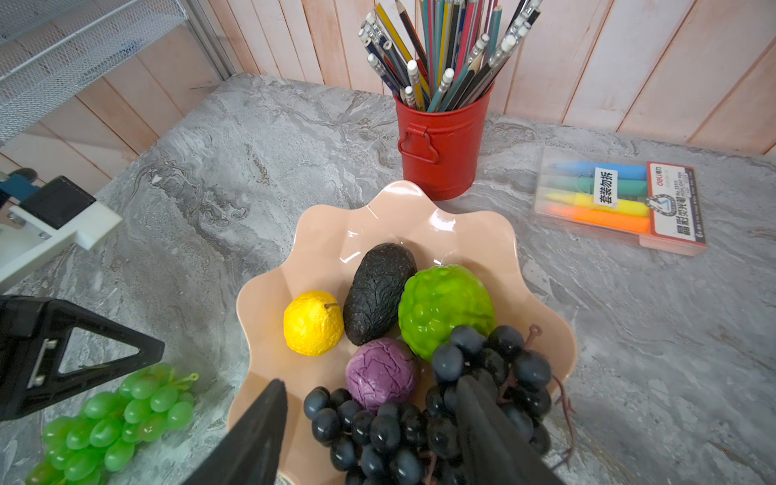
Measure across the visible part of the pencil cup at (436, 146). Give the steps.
Real span ≈ 8.6 cm
Opposite edges: (398, 148), (480, 144)
Span in pixels = √((480 − 398)² + (148 − 144)²) = 82 px
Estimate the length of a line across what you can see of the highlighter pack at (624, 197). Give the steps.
Real span ≈ 8.8 cm
Opposite edges: (617, 239), (632, 159)
Span in pixels = √((632 − 617)² + (239 − 159)²) = 81 px
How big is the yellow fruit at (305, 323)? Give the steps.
Real span ≈ 4.9 cm
Opposite edges: (283, 323), (343, 323)
Span in pixels = 343 − 283 = 60 px
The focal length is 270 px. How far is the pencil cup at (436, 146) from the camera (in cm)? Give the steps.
Depth = focal length × real span ÷ span in pixels = 270 × 8.6 ÷ 82 = 28.3 cm
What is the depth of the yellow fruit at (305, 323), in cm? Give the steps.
Depth = focal length × real span ÷ span in pixels = 270 × 4.9 ÷ 60 = 22.1 cm
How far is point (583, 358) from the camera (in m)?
0.224
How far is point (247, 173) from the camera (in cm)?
43.3
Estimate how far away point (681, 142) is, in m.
0.335
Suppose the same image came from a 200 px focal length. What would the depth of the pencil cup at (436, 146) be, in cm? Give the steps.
Depth = focal length × real span ÷ span in pixels = 200 × 8.6 ÷ 82 = 21.0 cm
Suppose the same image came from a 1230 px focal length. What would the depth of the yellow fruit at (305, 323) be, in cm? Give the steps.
Depth = focal length × real span ÷ span in pixels = 1230 × 4.9 ÷ 60 = 100.5 cm
